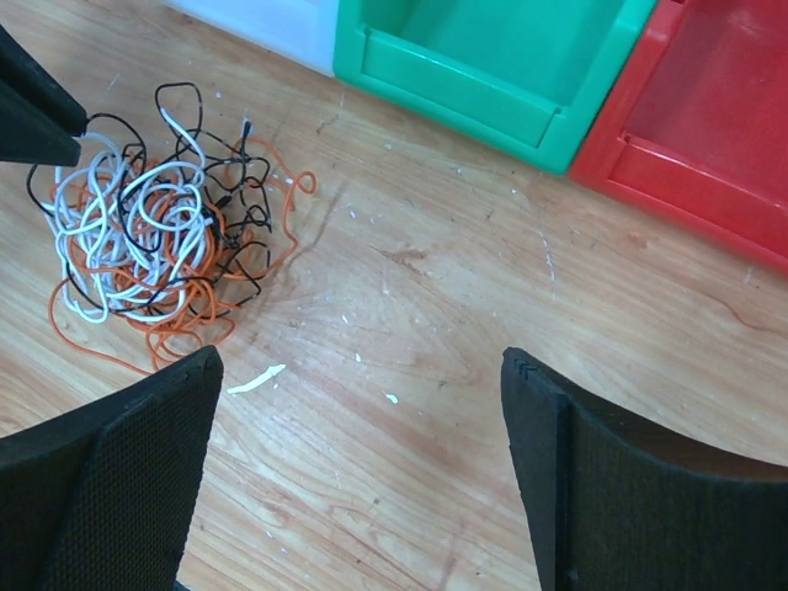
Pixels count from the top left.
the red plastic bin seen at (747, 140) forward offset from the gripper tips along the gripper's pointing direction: 5.3 inches.
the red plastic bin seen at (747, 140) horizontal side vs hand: Right.
